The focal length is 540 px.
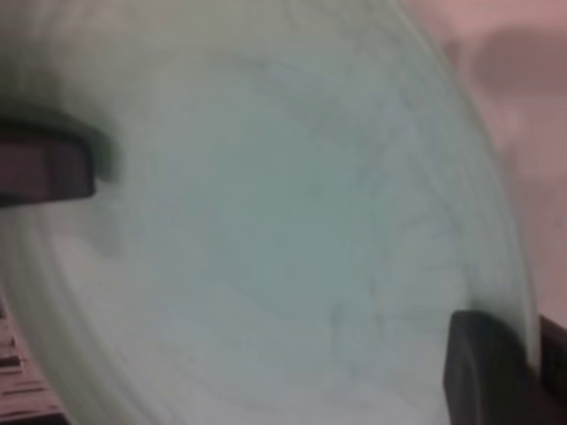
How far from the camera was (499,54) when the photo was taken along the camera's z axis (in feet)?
0.737

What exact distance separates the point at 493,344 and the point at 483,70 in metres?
0.157

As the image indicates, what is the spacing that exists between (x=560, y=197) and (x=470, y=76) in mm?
66

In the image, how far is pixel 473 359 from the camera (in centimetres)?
10.1

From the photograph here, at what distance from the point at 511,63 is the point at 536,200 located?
5.7 cm

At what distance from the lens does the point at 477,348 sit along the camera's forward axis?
0.342 feet

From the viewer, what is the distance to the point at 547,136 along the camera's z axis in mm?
206

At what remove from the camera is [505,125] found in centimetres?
22.0

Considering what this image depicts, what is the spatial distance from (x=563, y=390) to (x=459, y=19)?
0.183m

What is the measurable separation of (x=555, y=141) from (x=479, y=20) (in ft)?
0.214

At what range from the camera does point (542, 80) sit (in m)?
0.209

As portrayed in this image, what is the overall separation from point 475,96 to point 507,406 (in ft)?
0.568

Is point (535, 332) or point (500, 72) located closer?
point (535, 332)

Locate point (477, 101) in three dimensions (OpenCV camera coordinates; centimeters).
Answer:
(8.4, -4.9, 23.0)

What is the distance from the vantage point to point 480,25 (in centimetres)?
23.2

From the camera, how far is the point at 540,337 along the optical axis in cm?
11.1

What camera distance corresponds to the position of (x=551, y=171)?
0.204 metres

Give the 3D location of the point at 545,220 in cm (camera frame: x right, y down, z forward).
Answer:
(10.0, 0.1, 20.5)

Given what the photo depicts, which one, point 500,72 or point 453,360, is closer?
point 453,360

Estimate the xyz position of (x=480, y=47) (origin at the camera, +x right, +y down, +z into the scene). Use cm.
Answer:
(8.6, -7.2, 23.1)
